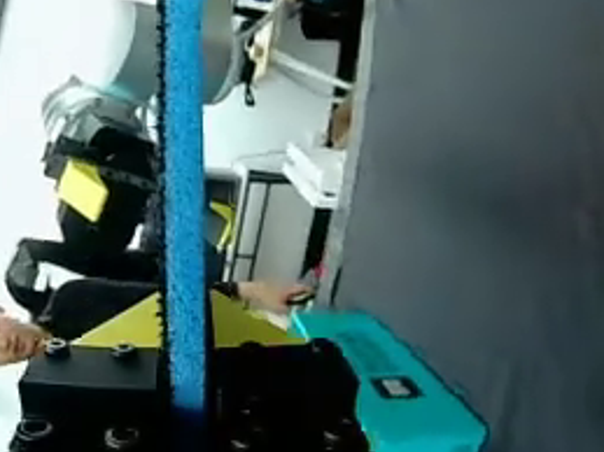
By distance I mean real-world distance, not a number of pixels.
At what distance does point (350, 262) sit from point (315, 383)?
0.866m

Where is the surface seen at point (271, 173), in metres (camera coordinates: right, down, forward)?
(-0.189, -0.325, 3.052)

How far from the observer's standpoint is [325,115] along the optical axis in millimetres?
3163

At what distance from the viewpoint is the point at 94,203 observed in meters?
0.269

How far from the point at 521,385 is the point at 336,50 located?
9.223 feet

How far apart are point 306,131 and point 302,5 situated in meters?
0.919

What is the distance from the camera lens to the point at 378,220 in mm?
855

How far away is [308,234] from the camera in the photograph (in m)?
3.296

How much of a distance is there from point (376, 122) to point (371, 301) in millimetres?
329

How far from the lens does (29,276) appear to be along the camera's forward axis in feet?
7.224

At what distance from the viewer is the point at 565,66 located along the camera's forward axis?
0.425 metres

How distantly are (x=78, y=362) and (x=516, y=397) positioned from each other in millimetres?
474

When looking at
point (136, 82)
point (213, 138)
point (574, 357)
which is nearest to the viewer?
point (574, 357)

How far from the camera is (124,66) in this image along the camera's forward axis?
47.0 cm

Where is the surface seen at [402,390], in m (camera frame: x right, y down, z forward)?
(0.123, 0.196, 0.554)

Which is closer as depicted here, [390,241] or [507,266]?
[507,266]

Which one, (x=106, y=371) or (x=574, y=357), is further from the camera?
(x=574, y=357)

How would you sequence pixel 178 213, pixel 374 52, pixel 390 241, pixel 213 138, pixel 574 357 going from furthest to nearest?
1. pixel 213 138
2. pixel 374 52
3. pixel 390 241
4. pixel 574 357
5. pixel 178 213

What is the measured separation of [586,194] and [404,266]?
1.186ft

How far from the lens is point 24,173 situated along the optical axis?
2840 mm

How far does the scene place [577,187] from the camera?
41.2 cm

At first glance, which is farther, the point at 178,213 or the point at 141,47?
the point at 141,47

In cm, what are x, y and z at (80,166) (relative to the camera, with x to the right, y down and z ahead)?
(-13.5, -3.4, 28.0)
